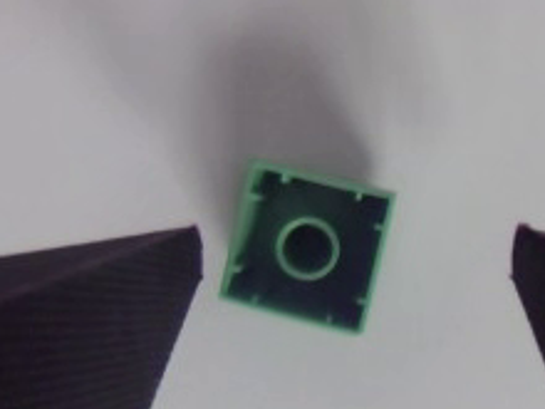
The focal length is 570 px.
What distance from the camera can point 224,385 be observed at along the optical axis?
0.670 feet

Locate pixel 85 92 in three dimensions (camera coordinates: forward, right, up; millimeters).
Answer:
(199, -70, 38)

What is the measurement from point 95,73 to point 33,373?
15.5cm

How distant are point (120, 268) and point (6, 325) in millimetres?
29

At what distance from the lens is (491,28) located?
18.2cm

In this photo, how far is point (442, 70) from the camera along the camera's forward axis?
0.185 m

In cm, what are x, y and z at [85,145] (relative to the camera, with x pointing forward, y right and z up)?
(19.9, -6.9, 1.9)

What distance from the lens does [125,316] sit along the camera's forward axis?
3.49 inches

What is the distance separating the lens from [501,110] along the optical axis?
0.601ft

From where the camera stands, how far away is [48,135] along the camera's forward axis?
20.1cm

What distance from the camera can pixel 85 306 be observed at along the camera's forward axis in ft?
0.248

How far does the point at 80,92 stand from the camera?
0.652 feet

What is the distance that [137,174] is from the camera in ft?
0.649

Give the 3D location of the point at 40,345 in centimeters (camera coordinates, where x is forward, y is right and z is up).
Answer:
(6.4, -2.9, -1.8)
